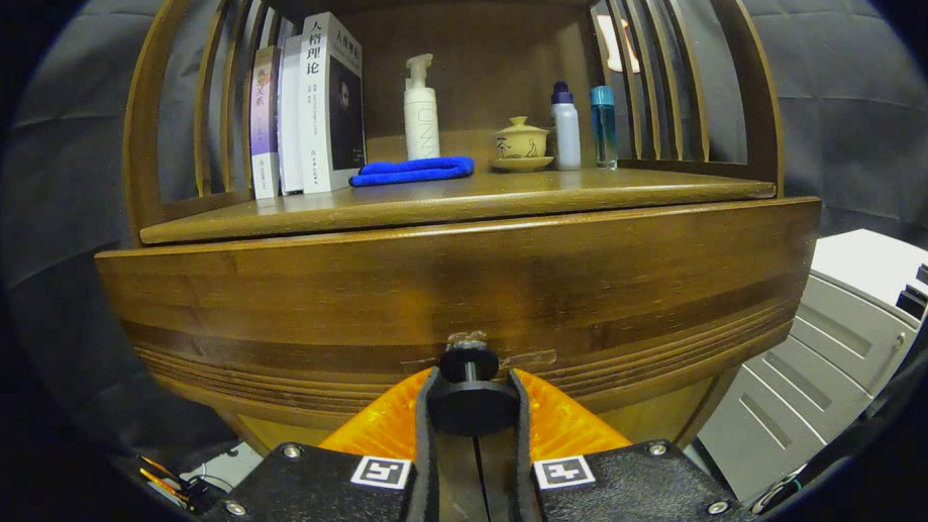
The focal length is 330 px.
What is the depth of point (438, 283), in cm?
15.0
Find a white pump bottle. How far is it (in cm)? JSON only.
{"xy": [421, 110], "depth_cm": 38.9}
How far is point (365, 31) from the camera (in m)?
0.44
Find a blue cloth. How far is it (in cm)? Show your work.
Position in the image: (411, 171)
Edge pixels: (354, 176), (473, 166)
Span in the image = sqrt((473 - 354)**2 + (176 - 166)**2) = 119 px
Real span ~ 14.0 cm
Distance from the camera = focal length * real span / span in the image = 330 * 14.0 / 119 = 38.8 cm
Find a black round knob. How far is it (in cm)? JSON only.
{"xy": [470, 391], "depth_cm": 11.7}
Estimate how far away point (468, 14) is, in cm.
44.7
